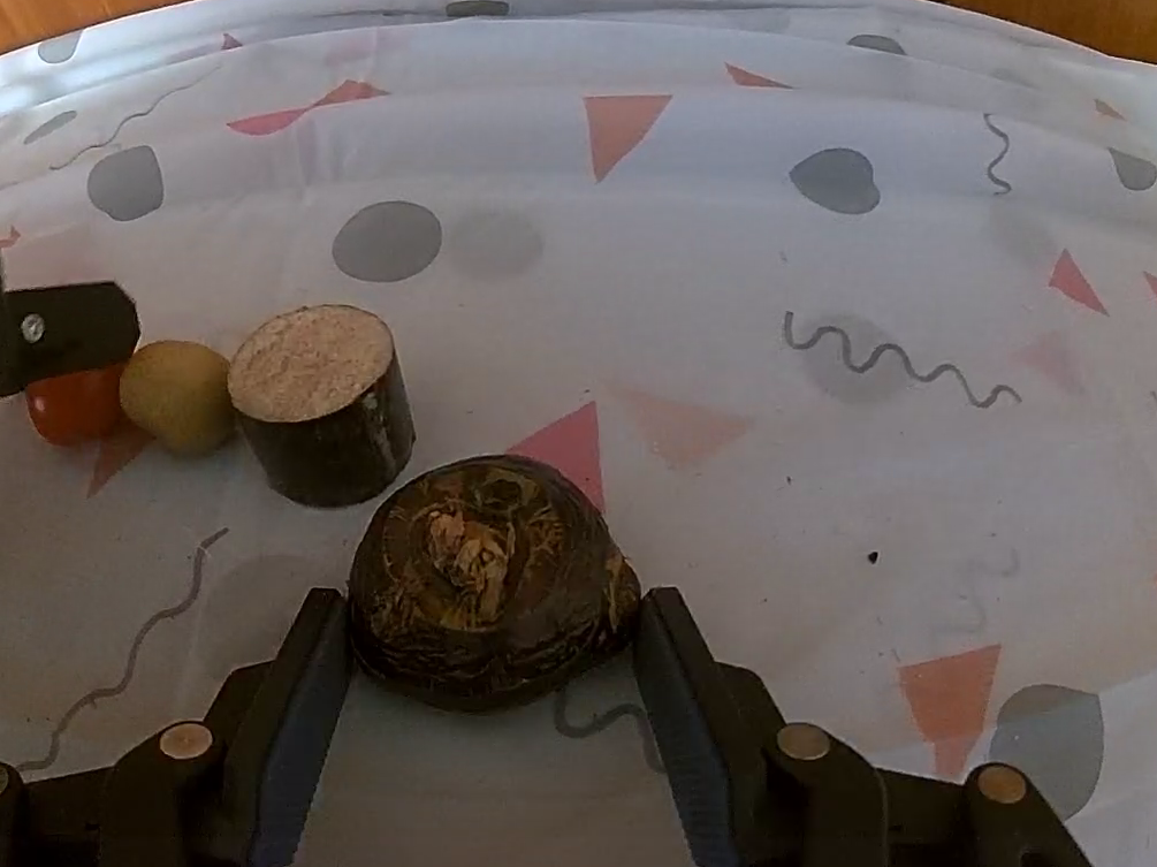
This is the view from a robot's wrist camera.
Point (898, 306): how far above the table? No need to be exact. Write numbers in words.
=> zero centimetres
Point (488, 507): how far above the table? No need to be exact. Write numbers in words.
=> two centimetres
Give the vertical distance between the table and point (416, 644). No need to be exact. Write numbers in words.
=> two centimetres
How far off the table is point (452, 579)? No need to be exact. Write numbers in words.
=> two centimetres
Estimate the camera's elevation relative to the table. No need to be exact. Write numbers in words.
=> twelve centimetres
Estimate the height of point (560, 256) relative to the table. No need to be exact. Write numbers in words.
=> zero centimetres
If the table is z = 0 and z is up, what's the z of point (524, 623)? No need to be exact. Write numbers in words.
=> two centimetres
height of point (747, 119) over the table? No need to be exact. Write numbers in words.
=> two centimetres
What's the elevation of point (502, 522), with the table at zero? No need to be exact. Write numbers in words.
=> two centimetres
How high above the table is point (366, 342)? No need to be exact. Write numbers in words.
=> two centimetres
